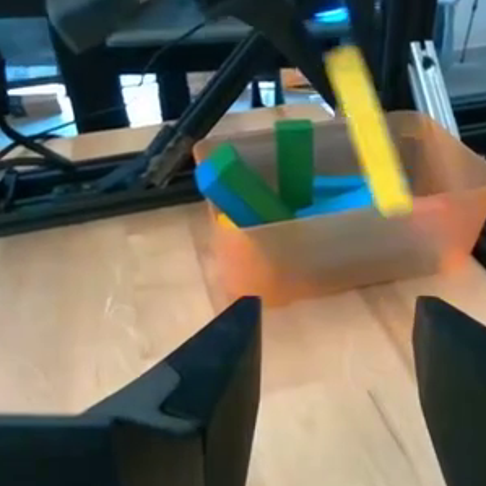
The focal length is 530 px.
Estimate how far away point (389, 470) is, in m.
0.243
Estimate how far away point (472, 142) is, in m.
0.498
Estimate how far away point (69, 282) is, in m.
0.363
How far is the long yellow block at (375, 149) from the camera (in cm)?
22.8
